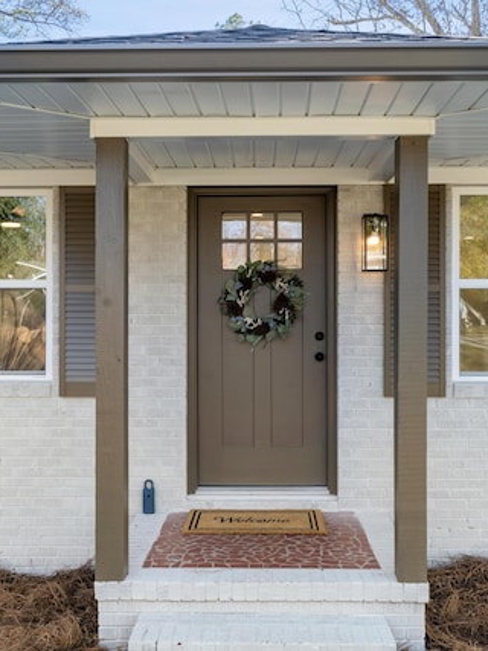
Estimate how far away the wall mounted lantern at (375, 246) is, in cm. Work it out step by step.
Edges: (375, 213), (375, 271)
Real size ≈ 38.0 cm
Apparent size = 271 - 213 = 58 px
Focal length ≈ 620 px
Depth = focal length × real size / apparent size = 620 × 38.0 / 58 = 406.2 cm
